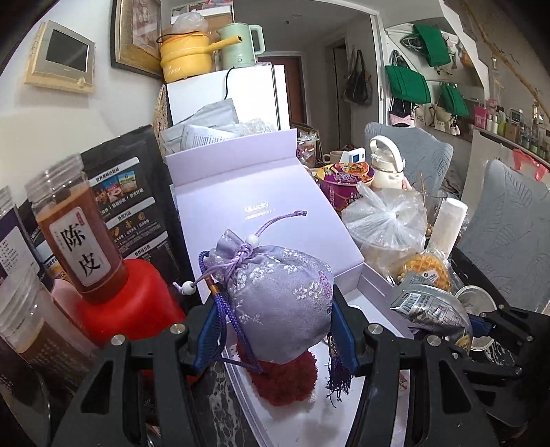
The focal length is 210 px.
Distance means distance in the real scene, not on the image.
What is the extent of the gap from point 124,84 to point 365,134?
0.93 metres

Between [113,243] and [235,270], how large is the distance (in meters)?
0.13

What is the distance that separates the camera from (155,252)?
9.22 inches

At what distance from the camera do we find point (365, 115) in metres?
1.81

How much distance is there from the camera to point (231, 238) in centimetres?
11.1

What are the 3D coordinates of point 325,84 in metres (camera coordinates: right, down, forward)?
(0.750, -2.105, 2.620)

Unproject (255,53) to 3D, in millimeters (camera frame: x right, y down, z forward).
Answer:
(-86, -774, 730)

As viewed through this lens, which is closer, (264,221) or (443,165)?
(264,221)

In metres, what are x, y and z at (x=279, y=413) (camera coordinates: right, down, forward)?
(0.006, 0.205, 0.160)

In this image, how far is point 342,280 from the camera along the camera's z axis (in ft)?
0.90

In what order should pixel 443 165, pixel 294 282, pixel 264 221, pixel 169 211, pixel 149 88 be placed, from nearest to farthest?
pixel 294 282
pixel 169 211
pixel 264 221
pixel 443 165
pixel 149 88

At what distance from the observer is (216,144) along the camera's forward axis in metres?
0.30

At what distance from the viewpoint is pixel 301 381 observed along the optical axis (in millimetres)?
160

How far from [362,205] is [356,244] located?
0.07 meters

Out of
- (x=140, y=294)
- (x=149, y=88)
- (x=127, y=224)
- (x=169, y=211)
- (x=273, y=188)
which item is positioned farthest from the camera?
(x=149, y=88)

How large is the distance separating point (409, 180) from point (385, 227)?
0.45m

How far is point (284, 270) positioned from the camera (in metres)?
0.10

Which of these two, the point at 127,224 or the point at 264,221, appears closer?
the point at 127,224

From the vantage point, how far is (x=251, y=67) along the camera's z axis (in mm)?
710

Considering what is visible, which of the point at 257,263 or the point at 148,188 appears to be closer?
the point at 257,263

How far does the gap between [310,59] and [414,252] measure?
3.63 metres

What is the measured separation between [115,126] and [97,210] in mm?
498

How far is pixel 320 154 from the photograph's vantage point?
2.535ft
